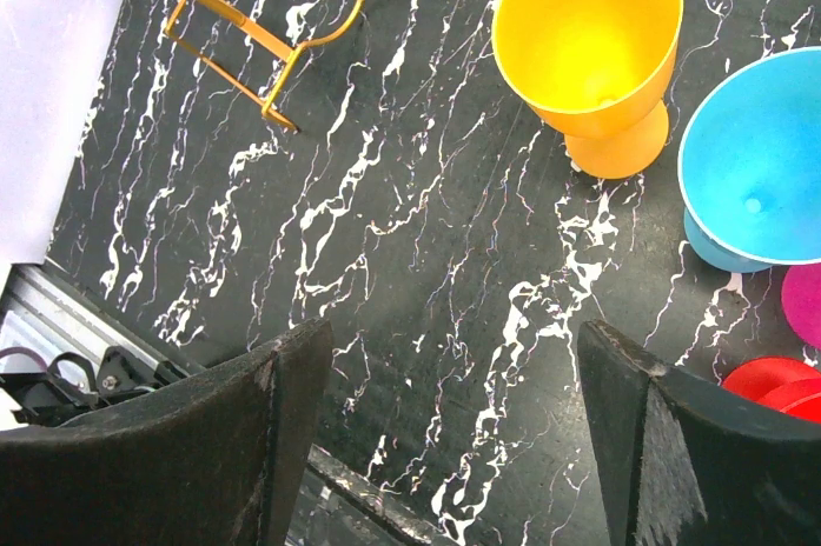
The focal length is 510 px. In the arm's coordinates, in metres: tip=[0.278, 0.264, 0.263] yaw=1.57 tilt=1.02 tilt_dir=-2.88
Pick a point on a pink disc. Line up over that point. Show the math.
Pink disc: at (809, 278)
Going straight down, the gripper lands at: (594, 320)
Offset right in the picture ≈ 0.139 m
Offset up in the picture ≈ 0.026 m
Picture right, in the arm's axes = (cos(yaw), sin(yaw)) = (cos(1.57), sin(1.57)) = (0.001, 1.000)
Picture up, in the arm's axes = (-sin(yaw), cos(yaw)) = (-1.000, 0.001)
Move = offset right × picture right + offset up × picture up = 0.139 × (0.001, 1.000) + 0.026 × (-1.000, 0.001) = (-0.026, 0.139) m
Goal = tip + move = (0.278, 0.264) + (-0.026, 0.139) = (0.252, 0.403) m
Length of the move = √((-0.026)² + 0.139²) = 0.141 m
Lined up before the move (within 0.02 m)? 0.141 ≥ 0.02, so no
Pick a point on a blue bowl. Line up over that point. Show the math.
Blue bowl: at (809, 145)
Going straight down, the gripper lands at: (594, 320)
Offset right in the picture ≈ 0.124 m
Offset up in the picture ≈ 0.085 m
Picture right, in the arm's axes = (cos(yaw), sin(yaw)) = (cos(1.57), sin(1.57)) = (0.001, 1.000)
Picture up, in the arm's axes = (-sin(yaw), cos(yaw)) = (-1.000, 0.001)
Move = offset right × picture right + offset up × picture up = 0.124 × (0.001, 1.000) + 0.085 × (-1.000, 0.001) = (-0.085, 0.124) m
Goal = tip + move = (0.278, 0.264) + (-0.085, 0.124) = (0.193, 0.388) m
Length of the move = √((-0.085)² + 0.124²) = 0.150 m
Lined up before the move (within 0.02 m)? 0.150 ≥ 0.02, so no
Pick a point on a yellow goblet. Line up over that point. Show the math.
Yellow goblet: at (583, 34)
Going straight down, the gripper lands at: (594, 320)
Offset right in the picture ≈ 0.018 m, ignoring height (the point only appears left of the landing spot because of the viewpoint)
Offset up in the picture ≈ 0.161 m
Picture right, in the arm's axes = (cos(yaw), sin(yaw)) = (cos(1.57), sin(1.57)) = (0.001, 1.000)
Picture up, in the arm's axes = (-sin(yaw), cos(yaw)) = (-1.000, 0.001)
Move = offset right × picture right + offset up × picture up = 0.018 × (0.001, 1.000) + 0.161 × (-1.000, 0.001) = (-0.161, 0.018) m
Goal = tip + move = (0.278, 0.264) + (-0.161, 0.018) = (0.117, 0.282) m
Length of the move = √((-0.161)² + 0.018²) = 0.162 m
Lined up before the move (within 0.02 m)? 0.162 ≥ 0.02, so no
